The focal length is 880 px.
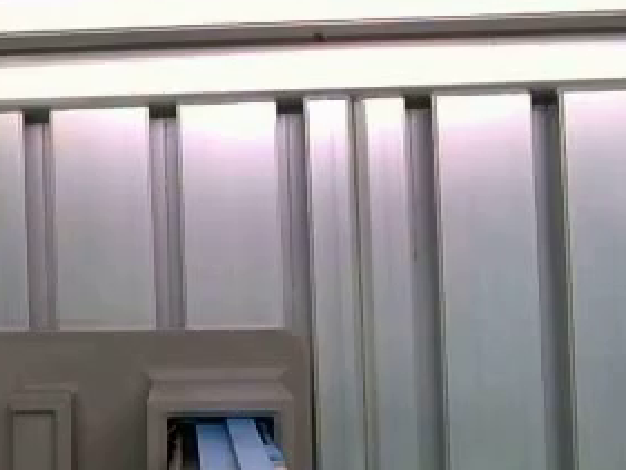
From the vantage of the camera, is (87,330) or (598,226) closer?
(87,330)

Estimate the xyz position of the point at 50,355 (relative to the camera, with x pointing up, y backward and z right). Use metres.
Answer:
(-0.036, -0.257, -0.079)

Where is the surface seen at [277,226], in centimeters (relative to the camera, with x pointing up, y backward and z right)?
(0.3, -27.5, -1.2)

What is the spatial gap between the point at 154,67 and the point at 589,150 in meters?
0.14

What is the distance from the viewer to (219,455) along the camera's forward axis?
7.70 inches

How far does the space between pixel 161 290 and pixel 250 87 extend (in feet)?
0.23

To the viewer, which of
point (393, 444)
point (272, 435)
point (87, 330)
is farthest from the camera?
point (393, 444)

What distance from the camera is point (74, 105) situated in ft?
0.88

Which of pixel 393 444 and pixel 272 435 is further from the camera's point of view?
pixel 393 444

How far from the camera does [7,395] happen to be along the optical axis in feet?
0.83

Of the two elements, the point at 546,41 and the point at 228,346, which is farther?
the point at 546,41

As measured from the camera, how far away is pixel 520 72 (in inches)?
11.27

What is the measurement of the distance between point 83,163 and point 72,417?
7.7 cm

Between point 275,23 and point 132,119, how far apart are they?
5.3 centimetres

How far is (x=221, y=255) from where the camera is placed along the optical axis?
27.3 cm

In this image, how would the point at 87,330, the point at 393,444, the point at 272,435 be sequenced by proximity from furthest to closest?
1. the point at 393,444
2. the point at 87,330
3. the point at 272,435

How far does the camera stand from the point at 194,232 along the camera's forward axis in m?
0.27

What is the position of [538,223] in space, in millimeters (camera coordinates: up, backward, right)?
(3, -288, 69)

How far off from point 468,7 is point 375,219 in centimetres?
7.2

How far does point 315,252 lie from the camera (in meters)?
0.28

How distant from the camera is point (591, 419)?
0.946ft

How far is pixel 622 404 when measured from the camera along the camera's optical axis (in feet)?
0.95

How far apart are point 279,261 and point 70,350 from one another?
70 mm
